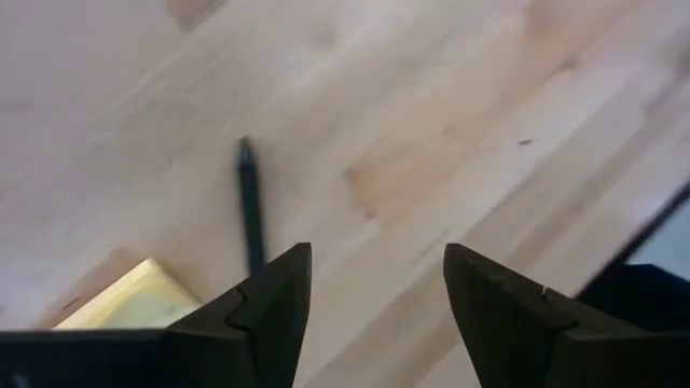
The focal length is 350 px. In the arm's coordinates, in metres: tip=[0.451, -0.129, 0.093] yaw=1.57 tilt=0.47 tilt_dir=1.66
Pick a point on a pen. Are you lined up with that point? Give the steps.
Pen: pixel (250, 219)
Going straight down, the gripper lands at: (304, 197)
Offset right in the picture ≈ -0.026 m
Offset up in the picture ≈ -0.007 m
Picture right, in the arm's axes = (cos(yaw), sin(yaw)) = (cos(1.57), sin(1.57)) = (0.001, 1.000)
Picture up, in the arm's axes = (-sin(yaw), cos(yaw)) = (-1.000, 0.001)
Move = offset right × picture right + offset up × picture up = -0.026 × (0.001, 1.000) + (-0.007) × (-1.000, 0.001) = (0.007, -0.026) m
Target = tip + move = (0.451, -0.129) + (0.007, -0.026) = (0.458, -0.155) m
Distance to move = √(0.007² + (-0.026)²) = 0.027 m
Lined up (within 0.02 m)? 0.027 ≥ 0.02, so no
